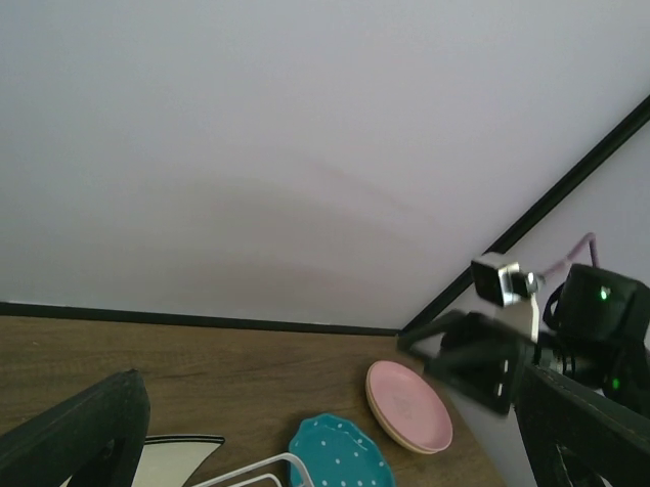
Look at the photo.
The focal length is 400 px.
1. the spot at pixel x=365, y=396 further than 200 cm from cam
no
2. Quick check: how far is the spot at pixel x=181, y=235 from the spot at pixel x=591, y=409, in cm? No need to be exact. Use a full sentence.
A string stretched from the spot at pixel x=181, y=235 to the spot at pixel x=591, y=409 would measure 55 cm.
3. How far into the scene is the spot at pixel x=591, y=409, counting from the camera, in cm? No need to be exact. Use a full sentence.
Along the camera's viewing axis, the spot at pixel x=591, y=409 is 7 cm out.
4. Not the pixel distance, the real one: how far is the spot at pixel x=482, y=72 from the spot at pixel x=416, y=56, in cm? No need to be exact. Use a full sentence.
The spot at pixel x=416, y=56 lies at a distance from the spot at pixel x=482, y=72 of about 13 cm.
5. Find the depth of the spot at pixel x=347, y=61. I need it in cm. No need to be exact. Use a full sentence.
The camera's distance to the spot at pixel x=347, y=61 comes out to 49 cm.
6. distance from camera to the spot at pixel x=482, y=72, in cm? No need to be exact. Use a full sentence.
The z-distance from the camera to the spot at pixel x=482, y=72 is 60 cm.
